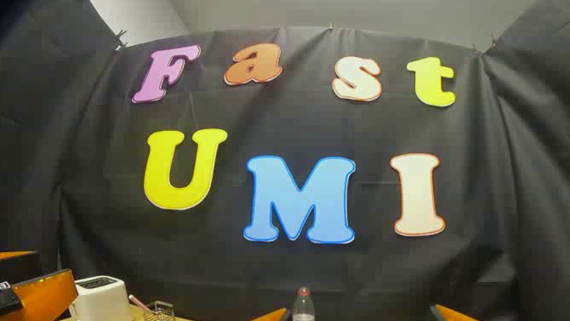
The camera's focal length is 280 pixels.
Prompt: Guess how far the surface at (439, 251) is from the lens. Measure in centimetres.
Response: roughly 67 cm

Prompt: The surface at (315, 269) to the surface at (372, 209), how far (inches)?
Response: roughly 11 in

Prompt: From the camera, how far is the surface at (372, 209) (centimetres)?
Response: roughly 77 cm

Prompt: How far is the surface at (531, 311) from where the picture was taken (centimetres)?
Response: roughly 38 cm

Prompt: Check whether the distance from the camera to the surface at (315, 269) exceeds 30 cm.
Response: yes

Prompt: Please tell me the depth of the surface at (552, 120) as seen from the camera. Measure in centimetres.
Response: roughly 47 cm

